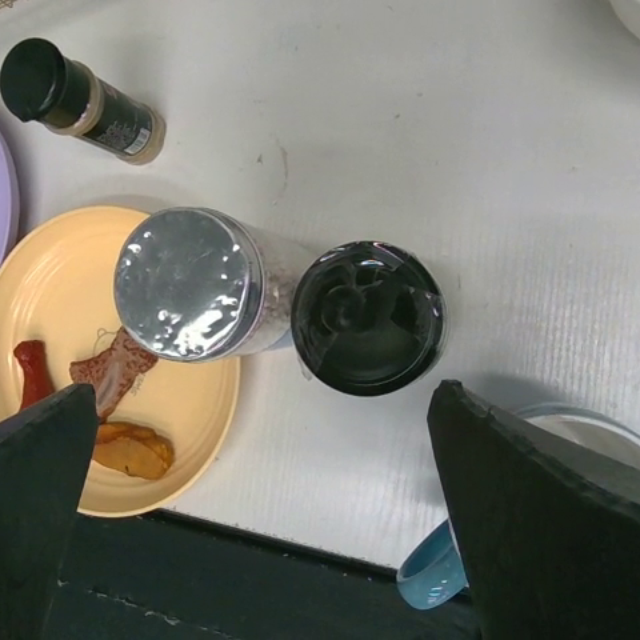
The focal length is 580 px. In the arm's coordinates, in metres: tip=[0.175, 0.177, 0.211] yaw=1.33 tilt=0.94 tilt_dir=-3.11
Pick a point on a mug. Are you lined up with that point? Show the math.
Mug: at (430, 576)
Going straight down, the gripper lands at: (338, 372)
Offset right in the image ≈ 0.033 m
Offset up in the image ≈ -0.088 m
Image right, in the arm's axes = (cos(yaw), sin(yaw)) = (cos(1.33), sin(1.33)) = (0.238, 0.971)
Image up, in the arm's axes = (-sin(yaw), cos(yaw)) = (-0.971, 0.238)
Move = offset right × image right + offset up × image up = 0.033 × (0.238, 0.971) + (-0.088) × (-0.971, 0.238) = (0.093, 0.011) m
Target = tip + move = (0.175, 0.177) + (0.093, 0.011) = (0.268, 0.188) m
Length of the move = √(0.093² + 0.011²) = 0.094 m
Lined up (within 0.02 m)? 0.094 ≥ 0.02, so no
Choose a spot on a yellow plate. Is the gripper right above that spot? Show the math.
Yellow plate: at (48, 303)
Going straight down, the gripper lands at: (338, 372)
Offset right in the image ≈ -0.234 m
Offset up in the image ≈ 0.036 m
Image right, in the arm's axes = (cos(yaw), sin(yaw)) = (cos(1.33), sin(1.33)) = (0.238, 0.971)
Image up, in the arm's axes = (-sin(yaw), cos(yaw)) = (-0.971, 0.238)
Move = offset right × image right + offset up × image up = -0.234 × (0.238, 0.971) + 0.036 × (-0.971, 0.238) = (-0.091, -0.219) m
Target = tip + move = (0.175, 0.177) + (-0.091, -0.219) = (0.084, -0.042) m
Length of the move = √((-0.091)² + (-0.219)²) = 0.237 m
Lined up (within 0.02 m)? 0.237 ≥ 0.02, so no
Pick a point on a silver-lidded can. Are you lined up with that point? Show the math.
Silver-lidded can: at (206, 276)
Going straight down, the gripper lands at: (338, 372)
Offset right in the image ≈ -0.039 m
Offset up in the image ≈ 0.036 m
Image right, in the arm's axes = (cos(yaw), sin(yaw)) = (cos(1.33), sin(1.33)) = (0.238, 0.971)
Image up, in the arm's axes = (-sin(yaw), cos(yaw)) = (-0.971, 0.238)
Move = offset right × image right + offset up × image up = -0.039 × (0.238, 0.971) + 0.036 × (-0.971, 0.238) = (-0.044, -0.029) m
Target = tip + move = (0.175, 0.177) + (-0.044, -0.029) = (0.131, 0.148) m
Length of the move = √((-0.044)² + (-0.029)²) = 0.053 m
Lined up (within 0.02 m)? 0.053 ≥ 0.02, so no
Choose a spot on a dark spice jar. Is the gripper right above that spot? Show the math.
Dark spice jar: at (52, 92)
Going straight down, the gripper lands at: (338, 372)
Offset right in the image ≈ -0.147 m
Offset up in the image ≈ 0.136 m
Image right, in the arm's axes = (cos(yaw), sin(yaw)) = (cos(1.33), sin(1.33)) = (0.238, 0.971)
Image up, in the arm's axes = (-sin(yaw), cos(yaw)) = (-0.971, 0.238)
Move = offset right × image right + offset up × image up = -0.147 × (0.238, 0.971) + 0.136 × (-0.971, 0.238) = (-0.167, -0.110) m
Target = tip + move = (0.175, 0.177) + (-0.167, -0.110) = (0.008, 0.067) m
Length of the move = √((-0.167)² + (-0.110)²) = 0.200 m
Lined up (within 0.02 m)? 0.200 ≥ 0.02, so no
